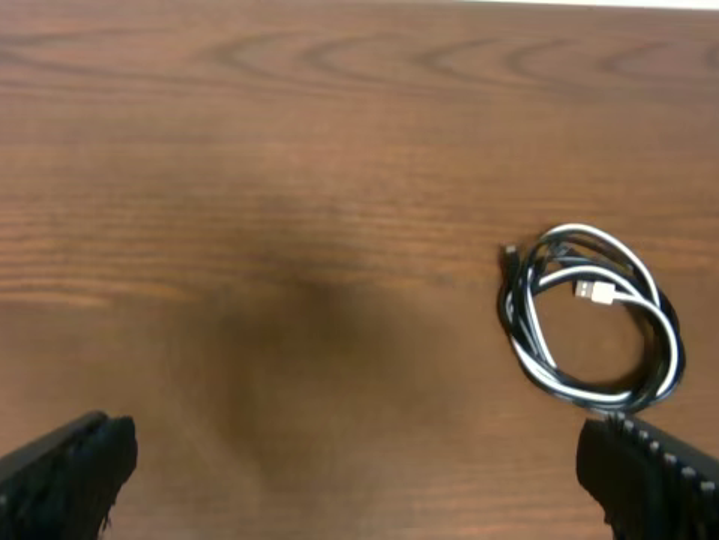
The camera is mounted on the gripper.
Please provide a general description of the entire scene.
The photograph looks down on a brown wood-grain surface that is mostly empty. On the right side lies a looped bundle of black and white cables with a white USB-type connector visible. Two dark gripper fingers appear at the lower left and lower right edges.
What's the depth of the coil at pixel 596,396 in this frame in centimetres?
31.5 cm
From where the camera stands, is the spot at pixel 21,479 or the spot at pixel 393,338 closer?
the spot at pixel 21,479
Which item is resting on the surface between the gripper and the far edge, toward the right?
A coiled bundle of black and white cables is resting on the surface.
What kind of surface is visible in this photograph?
The surface is brown with a visible wood grain.
